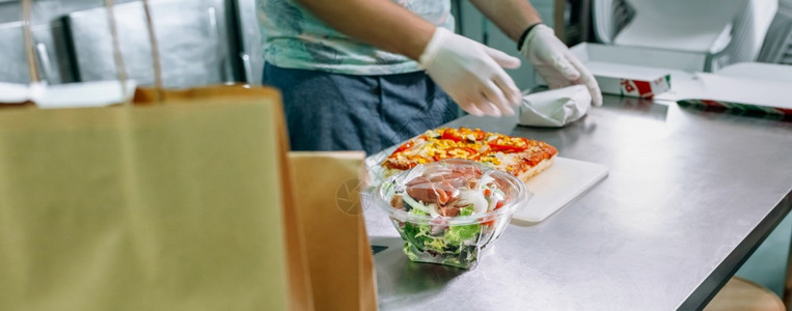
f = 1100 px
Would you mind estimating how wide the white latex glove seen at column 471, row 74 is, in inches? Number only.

4.0

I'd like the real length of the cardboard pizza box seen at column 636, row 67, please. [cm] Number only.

35.2

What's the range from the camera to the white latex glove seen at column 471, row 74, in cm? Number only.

173.9

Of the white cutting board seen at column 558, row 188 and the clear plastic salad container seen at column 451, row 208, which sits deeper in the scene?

white cutting board

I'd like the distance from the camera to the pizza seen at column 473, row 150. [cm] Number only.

176.8

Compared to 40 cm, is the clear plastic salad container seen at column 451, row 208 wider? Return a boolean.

false

